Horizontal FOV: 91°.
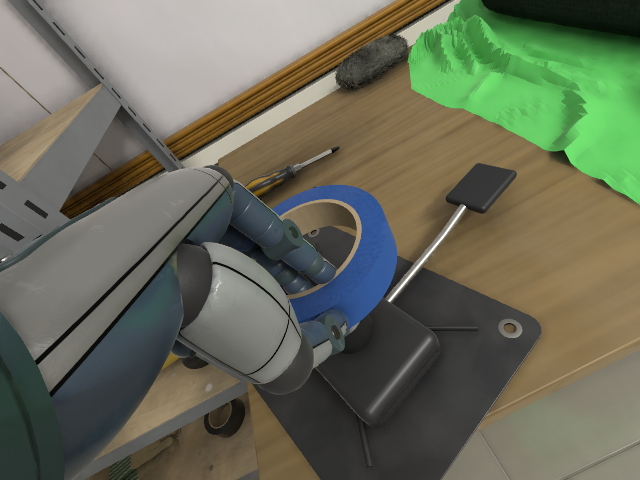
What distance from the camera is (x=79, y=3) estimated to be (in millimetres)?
541

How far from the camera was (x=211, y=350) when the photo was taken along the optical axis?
84 mm

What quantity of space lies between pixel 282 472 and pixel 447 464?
0.398ft

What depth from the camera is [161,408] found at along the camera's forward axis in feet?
1.925

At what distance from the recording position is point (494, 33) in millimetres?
525

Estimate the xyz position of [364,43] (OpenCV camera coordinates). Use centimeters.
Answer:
(10.0, -44.0, 70.2)

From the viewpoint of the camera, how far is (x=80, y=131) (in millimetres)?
430

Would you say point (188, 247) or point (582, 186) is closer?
point (188, 247)

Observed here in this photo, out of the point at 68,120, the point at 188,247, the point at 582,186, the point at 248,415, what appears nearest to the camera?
the point at 188,247

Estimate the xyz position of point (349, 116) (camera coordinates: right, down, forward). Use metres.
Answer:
(0.053, -0.220, 0.558)

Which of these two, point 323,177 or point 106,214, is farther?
point 323,177

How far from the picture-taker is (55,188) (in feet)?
1.098

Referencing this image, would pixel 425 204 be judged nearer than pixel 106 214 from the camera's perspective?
No

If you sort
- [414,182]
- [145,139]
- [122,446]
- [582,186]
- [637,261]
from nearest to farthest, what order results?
[637,261], [582,186], [414,182], [122,446], [145,139]

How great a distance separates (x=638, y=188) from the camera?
26.7 cm

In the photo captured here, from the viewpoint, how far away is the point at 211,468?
0.906 m

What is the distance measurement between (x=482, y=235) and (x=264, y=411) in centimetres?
25.7

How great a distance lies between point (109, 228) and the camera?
0.226ft

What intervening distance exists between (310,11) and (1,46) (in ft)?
1.838

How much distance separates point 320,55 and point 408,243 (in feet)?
1.826

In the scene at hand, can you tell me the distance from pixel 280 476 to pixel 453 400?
0.142 m

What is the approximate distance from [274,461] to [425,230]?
250mm

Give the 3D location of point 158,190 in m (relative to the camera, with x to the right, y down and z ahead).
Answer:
(-0.046, -0.014, 0.090)
